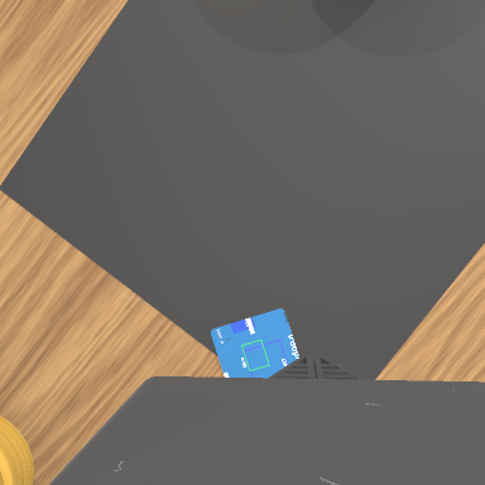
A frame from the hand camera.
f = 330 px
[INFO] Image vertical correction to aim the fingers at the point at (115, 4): Up.
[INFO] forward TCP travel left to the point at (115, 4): 3 in.
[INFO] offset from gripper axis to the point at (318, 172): 0 in right, 4 in up.
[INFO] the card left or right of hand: Left.
